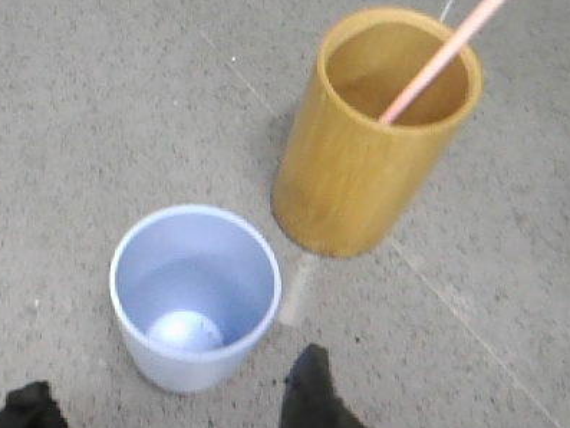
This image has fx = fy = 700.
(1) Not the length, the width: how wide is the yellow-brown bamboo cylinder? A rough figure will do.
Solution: around 8 cm
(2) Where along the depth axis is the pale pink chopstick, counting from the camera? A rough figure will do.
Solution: around 37 cm
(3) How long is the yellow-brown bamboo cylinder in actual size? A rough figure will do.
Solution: around 15 cm
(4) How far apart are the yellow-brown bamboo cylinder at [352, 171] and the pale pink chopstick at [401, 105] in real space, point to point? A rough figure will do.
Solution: around 5 cm
